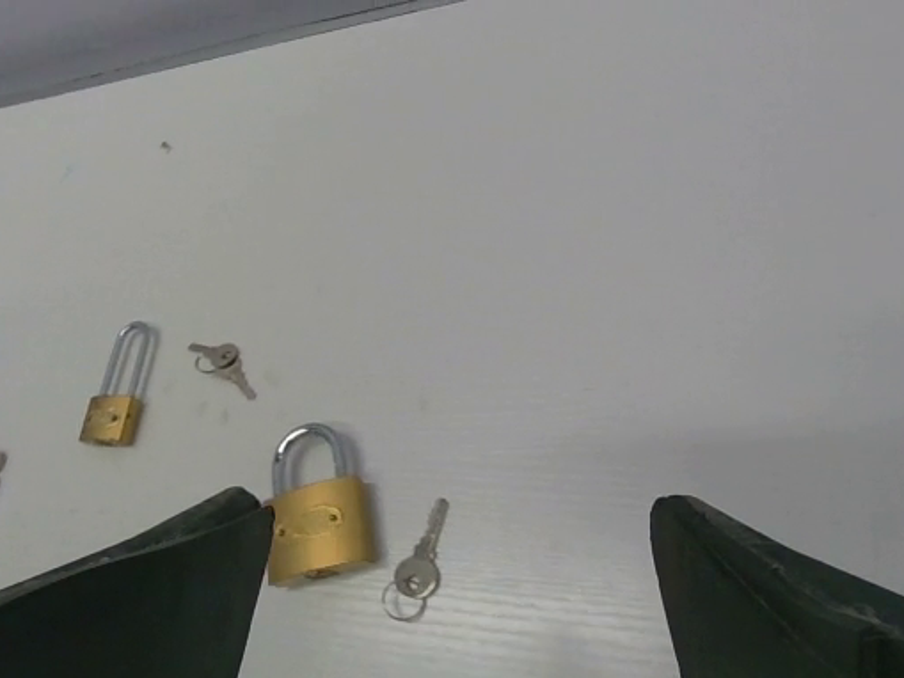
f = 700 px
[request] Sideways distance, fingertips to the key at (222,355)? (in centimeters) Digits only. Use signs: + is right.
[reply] -13.1
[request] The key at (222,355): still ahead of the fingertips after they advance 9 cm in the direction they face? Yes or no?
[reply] Yes
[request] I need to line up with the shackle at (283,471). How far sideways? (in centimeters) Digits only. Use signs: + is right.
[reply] -8.8
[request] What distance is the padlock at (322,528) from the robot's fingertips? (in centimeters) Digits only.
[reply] 16.9
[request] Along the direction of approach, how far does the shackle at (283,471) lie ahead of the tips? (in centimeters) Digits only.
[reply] 11.7
